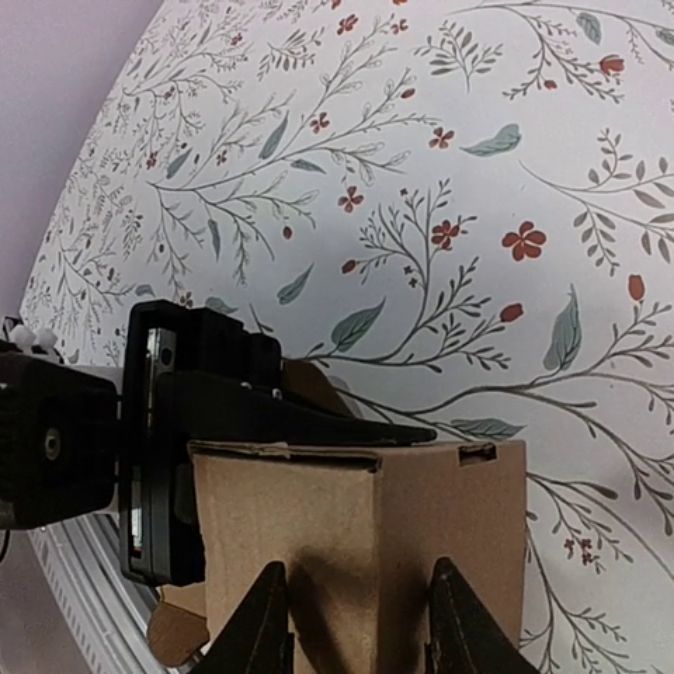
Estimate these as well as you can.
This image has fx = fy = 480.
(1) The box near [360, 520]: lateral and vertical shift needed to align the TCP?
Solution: right 0.0 cm; up 2.0 cm
